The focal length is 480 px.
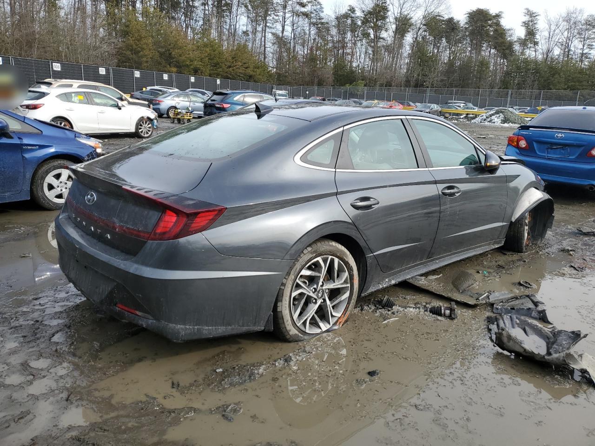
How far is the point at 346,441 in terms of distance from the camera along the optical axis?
7.70ft

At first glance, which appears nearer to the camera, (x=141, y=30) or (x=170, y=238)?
(x=170, y=238)

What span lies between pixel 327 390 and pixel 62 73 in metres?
32.7

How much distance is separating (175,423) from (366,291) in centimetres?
168

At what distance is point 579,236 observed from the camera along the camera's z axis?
627 cm

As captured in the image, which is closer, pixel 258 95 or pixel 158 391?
pixel 158 391

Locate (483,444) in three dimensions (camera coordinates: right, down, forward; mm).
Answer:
(918, 1094, 2346)

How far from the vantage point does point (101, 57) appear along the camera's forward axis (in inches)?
1507

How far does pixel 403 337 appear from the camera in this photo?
11.1 ft

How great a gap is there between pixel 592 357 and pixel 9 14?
3873cm

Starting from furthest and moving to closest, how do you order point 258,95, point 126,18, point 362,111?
point 126,18 → point 258,95 → point 362,111

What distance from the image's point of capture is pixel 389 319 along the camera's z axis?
12.0ft

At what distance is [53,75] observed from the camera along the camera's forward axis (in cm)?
2939

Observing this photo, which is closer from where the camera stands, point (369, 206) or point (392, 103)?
point (369, 206)

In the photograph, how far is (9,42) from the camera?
102 ft

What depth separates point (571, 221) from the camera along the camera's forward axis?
23.1 ft

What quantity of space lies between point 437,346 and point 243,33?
232 feet

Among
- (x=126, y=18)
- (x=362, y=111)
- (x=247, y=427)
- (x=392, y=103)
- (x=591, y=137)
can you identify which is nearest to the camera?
(x=247, y=427)

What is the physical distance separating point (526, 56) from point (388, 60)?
18.6 meters

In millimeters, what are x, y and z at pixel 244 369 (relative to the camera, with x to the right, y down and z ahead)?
(-322, 894, 2900)

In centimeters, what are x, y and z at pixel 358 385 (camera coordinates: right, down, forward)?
(36, 96, 280)

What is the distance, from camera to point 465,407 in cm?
264

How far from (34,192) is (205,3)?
6459cm
